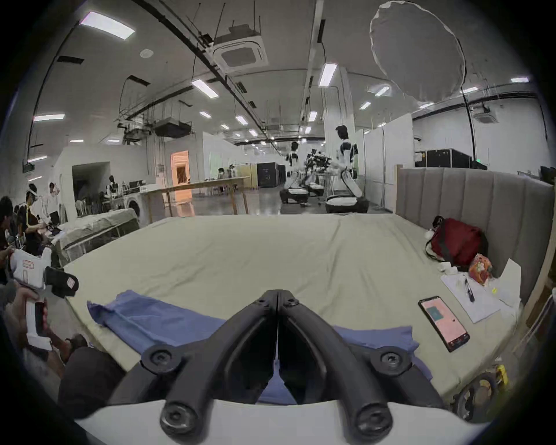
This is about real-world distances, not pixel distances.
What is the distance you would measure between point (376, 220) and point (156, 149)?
886.4 centimetres

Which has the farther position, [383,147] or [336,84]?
[336,84]

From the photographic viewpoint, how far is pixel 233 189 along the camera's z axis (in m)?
2.08

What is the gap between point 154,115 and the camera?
16.318ft

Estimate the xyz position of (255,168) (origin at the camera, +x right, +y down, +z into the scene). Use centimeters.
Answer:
(-111.7, -272.0, 792.9)

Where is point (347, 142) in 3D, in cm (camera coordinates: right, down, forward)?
(106.8, -124.0, 218.6)

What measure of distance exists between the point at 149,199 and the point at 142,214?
0.29 metres

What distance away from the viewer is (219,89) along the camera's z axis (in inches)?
204.19

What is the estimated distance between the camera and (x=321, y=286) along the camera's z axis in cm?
39.9

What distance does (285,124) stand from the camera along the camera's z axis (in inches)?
311.22

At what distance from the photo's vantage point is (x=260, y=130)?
7.62 meters

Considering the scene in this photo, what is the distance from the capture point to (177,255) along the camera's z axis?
1.971ft

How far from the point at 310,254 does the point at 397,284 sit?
31.5 centimetres

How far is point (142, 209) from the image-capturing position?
2.15 meters

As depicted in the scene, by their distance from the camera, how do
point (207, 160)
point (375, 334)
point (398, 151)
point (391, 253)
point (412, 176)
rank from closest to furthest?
point (375, 334), point (391, 253), point (412, 176), point (398, 151), point (207, 160)

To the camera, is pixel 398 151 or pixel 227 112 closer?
pixel 398 151

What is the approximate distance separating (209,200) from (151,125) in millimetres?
4561

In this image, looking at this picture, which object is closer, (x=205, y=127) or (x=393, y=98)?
(x=393, y=98)

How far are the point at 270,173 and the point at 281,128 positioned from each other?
8.792ft

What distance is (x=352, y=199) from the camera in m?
2.44

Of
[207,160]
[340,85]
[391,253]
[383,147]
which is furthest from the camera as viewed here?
[207,160]

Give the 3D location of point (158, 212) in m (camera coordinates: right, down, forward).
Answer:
(-2.192, -0.195, 2.491)

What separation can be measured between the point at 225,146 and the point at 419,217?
903.4 centimetres
